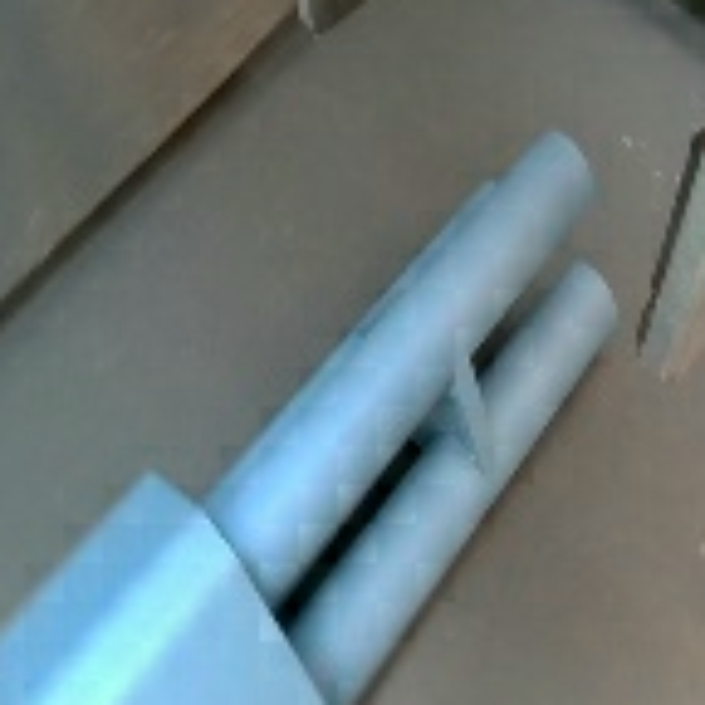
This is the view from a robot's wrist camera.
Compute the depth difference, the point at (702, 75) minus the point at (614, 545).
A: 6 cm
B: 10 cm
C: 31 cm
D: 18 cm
A
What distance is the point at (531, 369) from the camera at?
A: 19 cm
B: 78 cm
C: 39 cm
A
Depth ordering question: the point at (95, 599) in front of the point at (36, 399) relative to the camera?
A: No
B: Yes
B
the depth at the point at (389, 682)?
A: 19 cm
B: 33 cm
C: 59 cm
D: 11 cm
A
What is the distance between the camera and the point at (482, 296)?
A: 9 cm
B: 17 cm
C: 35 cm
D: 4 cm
B
